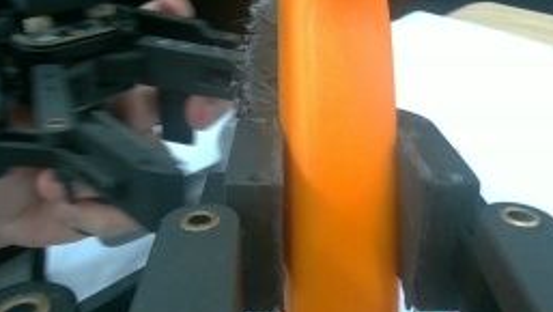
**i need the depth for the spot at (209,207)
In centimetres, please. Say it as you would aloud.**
eight centimetres

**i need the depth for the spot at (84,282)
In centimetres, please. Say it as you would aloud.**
thirty-four centimetres

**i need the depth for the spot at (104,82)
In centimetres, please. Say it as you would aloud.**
twenty-one centimetres

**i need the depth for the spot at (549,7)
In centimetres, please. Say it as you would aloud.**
one hundred thirty-four centimetres

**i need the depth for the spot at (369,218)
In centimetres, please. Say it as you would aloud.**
eight centimetres

